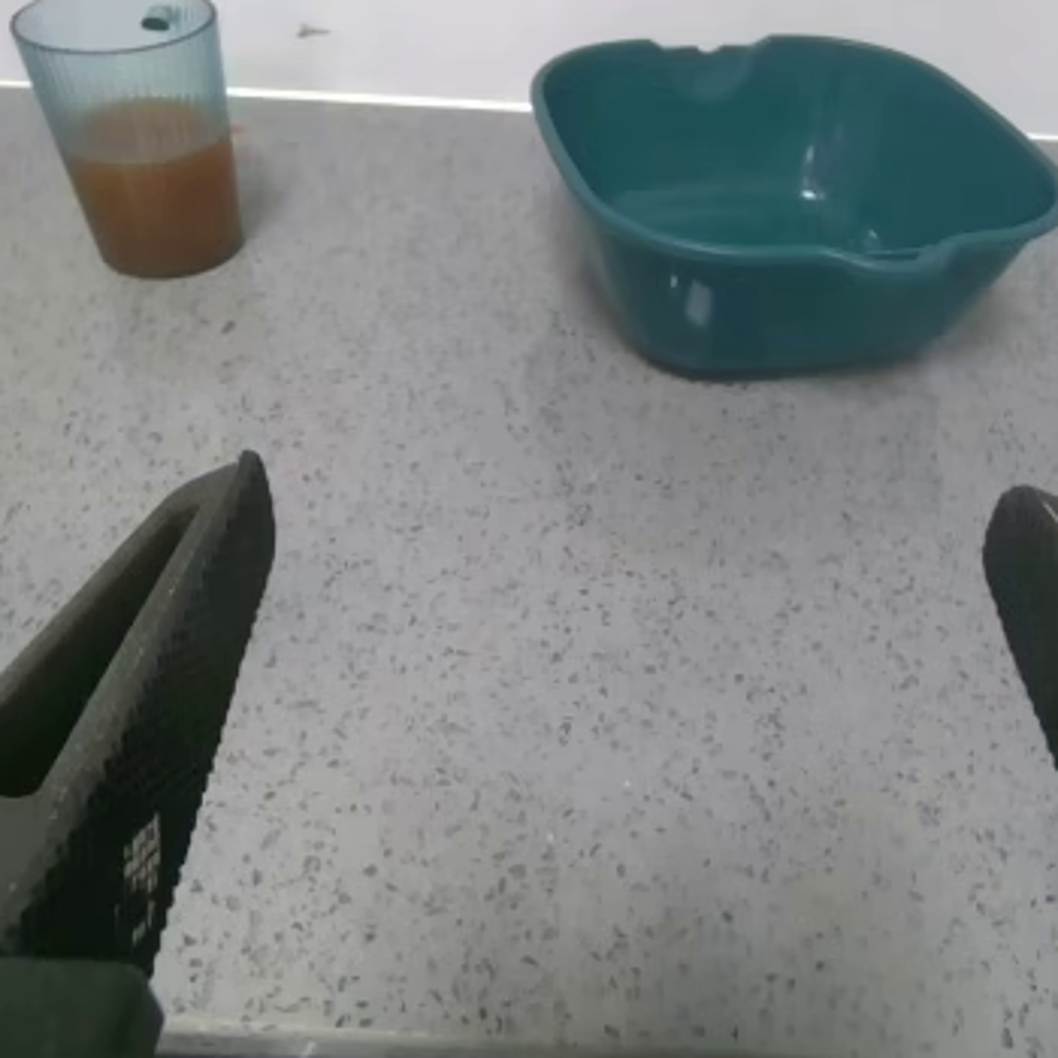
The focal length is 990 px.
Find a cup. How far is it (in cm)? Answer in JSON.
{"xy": [134, 86], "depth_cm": 40.7}
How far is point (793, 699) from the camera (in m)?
0.32
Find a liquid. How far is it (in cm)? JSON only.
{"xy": [152, 164], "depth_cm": 43.2}
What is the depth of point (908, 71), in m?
0.48
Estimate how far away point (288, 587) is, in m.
0.34
